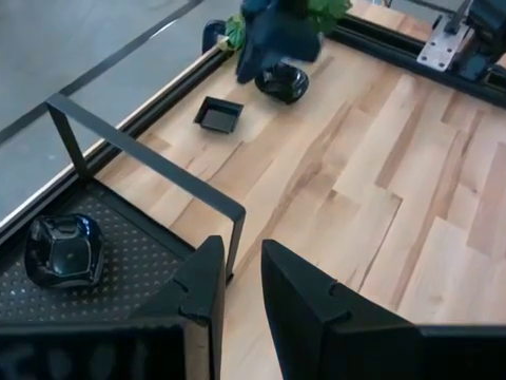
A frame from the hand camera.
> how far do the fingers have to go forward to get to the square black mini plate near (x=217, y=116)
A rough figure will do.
44 cm.
